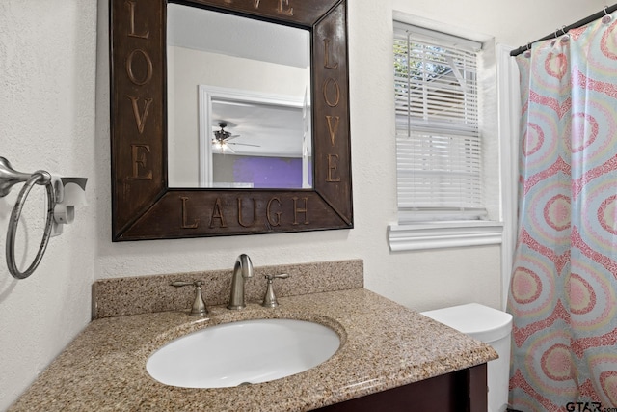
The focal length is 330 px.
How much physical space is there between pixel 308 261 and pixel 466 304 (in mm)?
821

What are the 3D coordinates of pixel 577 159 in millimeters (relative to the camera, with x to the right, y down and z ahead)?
(1096, -188, 1341)

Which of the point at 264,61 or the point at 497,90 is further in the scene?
the point at 497,90

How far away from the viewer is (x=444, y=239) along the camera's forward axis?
1.45 meters

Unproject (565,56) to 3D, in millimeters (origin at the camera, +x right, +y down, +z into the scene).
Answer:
(1114, -648, 1430)

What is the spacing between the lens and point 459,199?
1632mm

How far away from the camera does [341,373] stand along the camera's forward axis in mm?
606

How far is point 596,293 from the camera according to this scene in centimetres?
128

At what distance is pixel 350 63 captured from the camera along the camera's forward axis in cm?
128

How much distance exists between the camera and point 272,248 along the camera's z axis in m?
1.15

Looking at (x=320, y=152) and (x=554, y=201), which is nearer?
(x=320, y=152)

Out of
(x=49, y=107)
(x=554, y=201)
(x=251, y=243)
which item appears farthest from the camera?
(x=554, y=201)

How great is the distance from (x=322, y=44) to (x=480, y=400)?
3.83ft

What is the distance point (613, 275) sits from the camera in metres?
1.24

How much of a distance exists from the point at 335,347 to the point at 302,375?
0.25 metres

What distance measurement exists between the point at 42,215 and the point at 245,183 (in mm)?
563

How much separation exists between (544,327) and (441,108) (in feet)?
3.61

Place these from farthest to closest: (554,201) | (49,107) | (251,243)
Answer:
(554,201) → (251,243) → (49,107)

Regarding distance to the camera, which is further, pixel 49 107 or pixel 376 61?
pixel 376 61

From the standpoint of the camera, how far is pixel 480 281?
155cm

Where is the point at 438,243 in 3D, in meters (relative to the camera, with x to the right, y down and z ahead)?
(0.57, 0.16, 1.44)

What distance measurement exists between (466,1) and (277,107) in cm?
110

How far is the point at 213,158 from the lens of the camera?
107 centimetres
